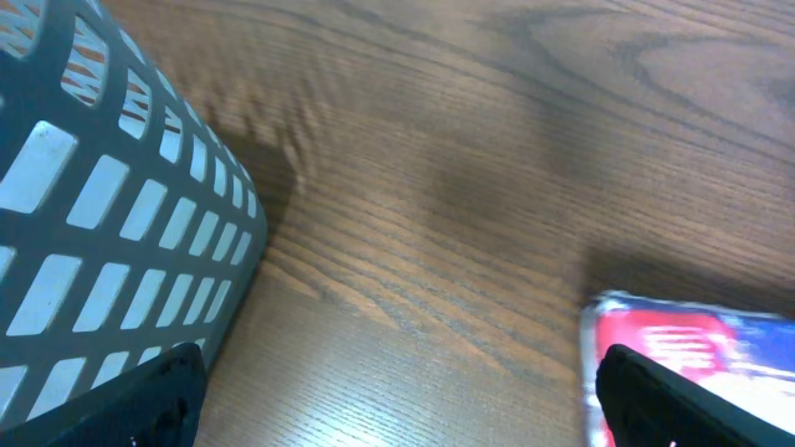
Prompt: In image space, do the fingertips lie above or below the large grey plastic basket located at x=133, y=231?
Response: below

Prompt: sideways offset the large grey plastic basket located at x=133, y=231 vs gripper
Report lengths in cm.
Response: 10.1cm to the left

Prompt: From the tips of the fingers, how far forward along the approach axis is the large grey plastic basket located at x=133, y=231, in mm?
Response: 65mm

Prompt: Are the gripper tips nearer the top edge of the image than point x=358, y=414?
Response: yes

